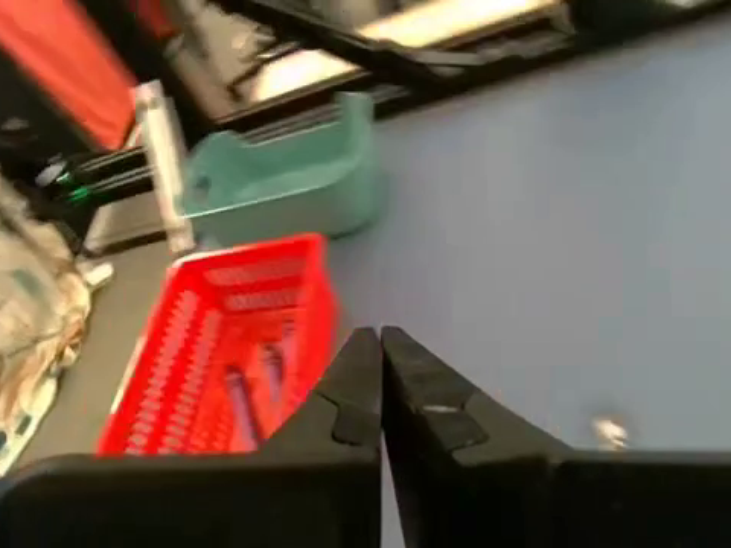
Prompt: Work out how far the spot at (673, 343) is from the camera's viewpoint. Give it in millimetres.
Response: 239 millimeters

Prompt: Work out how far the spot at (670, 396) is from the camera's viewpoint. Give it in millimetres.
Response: 226 millimeters

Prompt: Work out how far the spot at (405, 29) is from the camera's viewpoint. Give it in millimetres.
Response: 477 millimeters

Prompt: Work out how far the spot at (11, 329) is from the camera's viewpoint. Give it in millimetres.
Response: 1666 millimeters

